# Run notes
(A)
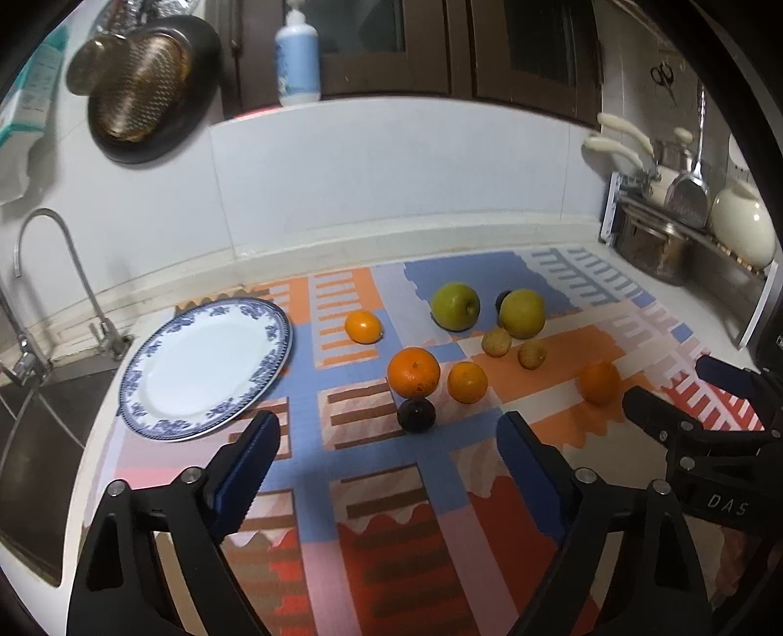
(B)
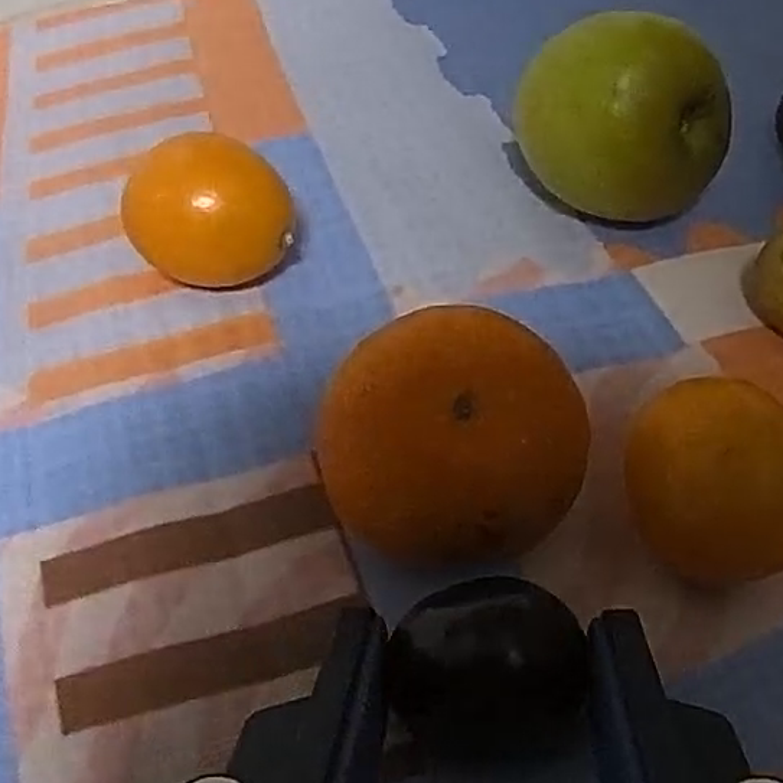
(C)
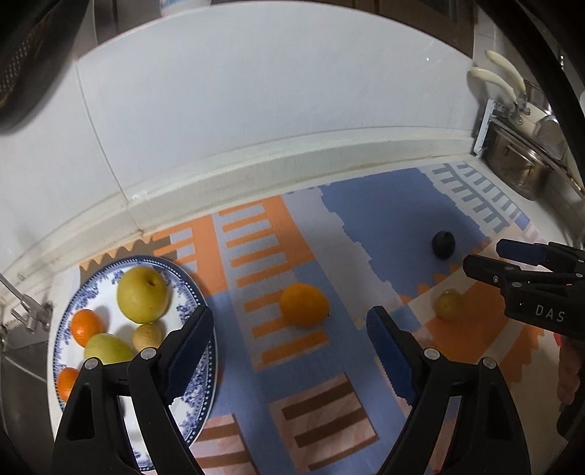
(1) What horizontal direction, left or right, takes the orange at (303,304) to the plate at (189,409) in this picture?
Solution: Left.
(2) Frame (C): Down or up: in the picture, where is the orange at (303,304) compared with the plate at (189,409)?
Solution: Up.
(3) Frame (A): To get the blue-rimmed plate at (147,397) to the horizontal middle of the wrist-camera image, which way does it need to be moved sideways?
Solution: Right.
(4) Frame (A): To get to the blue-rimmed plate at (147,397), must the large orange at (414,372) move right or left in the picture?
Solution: Left.
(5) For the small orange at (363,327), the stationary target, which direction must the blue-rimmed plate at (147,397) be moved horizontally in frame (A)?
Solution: Right.
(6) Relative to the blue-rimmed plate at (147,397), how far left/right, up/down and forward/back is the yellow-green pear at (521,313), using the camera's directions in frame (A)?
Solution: Right 14.8 in, then up 3.3 in, then forward 1.3 in.
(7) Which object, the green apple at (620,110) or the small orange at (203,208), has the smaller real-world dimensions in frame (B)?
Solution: The small orange.
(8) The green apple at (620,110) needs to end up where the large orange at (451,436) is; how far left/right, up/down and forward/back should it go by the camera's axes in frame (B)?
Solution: Left 1.3 in, then down 2.6 in, then back 2.1 in.
